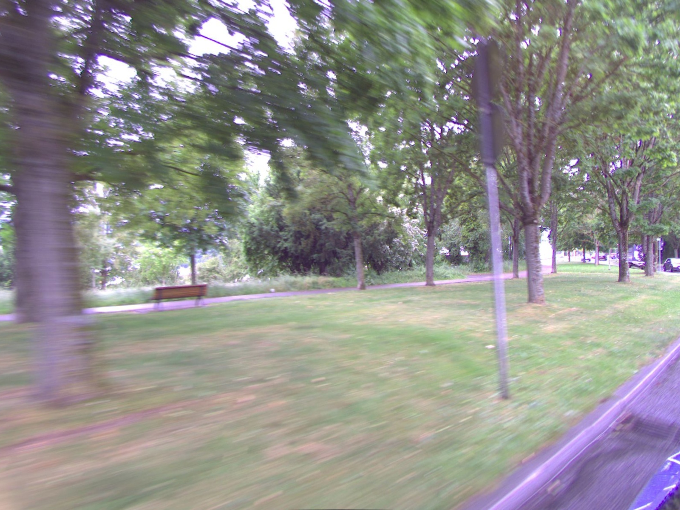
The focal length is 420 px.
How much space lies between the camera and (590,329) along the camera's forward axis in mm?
7699

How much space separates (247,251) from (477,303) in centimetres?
2020

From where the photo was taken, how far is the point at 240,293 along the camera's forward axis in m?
19.7

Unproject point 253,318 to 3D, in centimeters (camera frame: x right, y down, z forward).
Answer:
(-170, 122, 838)

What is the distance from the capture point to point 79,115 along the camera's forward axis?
12.2ft

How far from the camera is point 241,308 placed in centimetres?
1132

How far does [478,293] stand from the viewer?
13697 millimetres

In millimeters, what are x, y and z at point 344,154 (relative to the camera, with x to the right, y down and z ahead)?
(61, -1203, 5223)

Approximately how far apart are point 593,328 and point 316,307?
19.6 ft

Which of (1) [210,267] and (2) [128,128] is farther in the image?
(1) [210,267]

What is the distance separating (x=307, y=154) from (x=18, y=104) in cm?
409

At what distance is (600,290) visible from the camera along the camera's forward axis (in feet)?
48.7

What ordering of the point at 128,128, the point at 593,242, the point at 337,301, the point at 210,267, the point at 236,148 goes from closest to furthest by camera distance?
the point at 128,128 < the point at 236,148 < the point at 337,301 < the point at 210,267 < the point at 593,242

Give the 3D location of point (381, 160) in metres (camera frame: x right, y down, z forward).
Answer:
(1.05, -2.32, 10.79)

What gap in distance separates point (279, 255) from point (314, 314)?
62.3 ft

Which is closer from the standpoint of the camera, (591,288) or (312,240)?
(591,288)

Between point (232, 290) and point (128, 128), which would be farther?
point (232, 290)

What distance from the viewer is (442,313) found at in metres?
9.00

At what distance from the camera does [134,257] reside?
127 ft

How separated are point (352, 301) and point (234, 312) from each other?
374 cm

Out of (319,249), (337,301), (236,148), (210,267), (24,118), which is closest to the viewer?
(24,118)

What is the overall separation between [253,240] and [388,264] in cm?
943

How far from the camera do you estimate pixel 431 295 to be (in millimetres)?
13938
